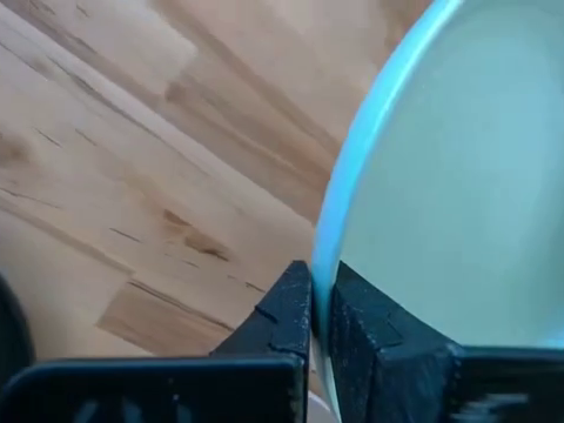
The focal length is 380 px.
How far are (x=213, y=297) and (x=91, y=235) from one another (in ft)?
0.279

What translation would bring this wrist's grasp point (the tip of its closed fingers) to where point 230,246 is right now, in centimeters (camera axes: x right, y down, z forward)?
(-4.3, 0.4, 13.8)

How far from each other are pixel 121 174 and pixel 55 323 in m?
0.102

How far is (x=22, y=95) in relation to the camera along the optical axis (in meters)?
0.201

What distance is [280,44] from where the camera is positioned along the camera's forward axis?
0.226 meters

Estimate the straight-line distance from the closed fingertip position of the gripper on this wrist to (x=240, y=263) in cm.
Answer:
14.8

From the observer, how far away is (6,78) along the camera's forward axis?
198 mm

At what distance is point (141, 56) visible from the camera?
210mm

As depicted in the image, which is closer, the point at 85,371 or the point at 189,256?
the point at 85,371

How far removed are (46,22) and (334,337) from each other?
215 millimetres

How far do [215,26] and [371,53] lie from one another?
97 mm

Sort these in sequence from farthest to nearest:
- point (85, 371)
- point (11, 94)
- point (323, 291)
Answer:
point (11, 94)
point (323, 291)
point (85, 371)

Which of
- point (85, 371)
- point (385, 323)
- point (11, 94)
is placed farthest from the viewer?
point (11, 94)

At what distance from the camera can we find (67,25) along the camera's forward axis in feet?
0.652

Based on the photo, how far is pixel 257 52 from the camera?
0.224 meters

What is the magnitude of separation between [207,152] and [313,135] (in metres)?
0.067

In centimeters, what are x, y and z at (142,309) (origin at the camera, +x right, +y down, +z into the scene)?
(-8.9, 6.3, 24.4)

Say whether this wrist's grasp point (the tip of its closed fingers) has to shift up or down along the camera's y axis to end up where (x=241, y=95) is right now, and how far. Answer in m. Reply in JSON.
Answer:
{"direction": "up", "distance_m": 0.088}

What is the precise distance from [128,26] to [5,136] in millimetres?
90

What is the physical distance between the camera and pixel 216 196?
0.238m

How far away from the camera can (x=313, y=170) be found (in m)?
0.249

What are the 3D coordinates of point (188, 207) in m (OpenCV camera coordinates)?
(-0.058, -0.003, 0.236)

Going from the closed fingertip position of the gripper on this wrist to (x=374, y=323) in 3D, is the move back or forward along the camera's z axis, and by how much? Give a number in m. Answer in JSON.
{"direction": "back", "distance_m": 0.041}

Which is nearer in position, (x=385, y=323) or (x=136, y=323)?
(x=385, y=323)

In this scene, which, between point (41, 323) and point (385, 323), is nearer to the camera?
point (385, 323)

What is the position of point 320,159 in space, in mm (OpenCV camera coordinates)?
(25, -34, 248)

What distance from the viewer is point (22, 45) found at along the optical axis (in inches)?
7.72
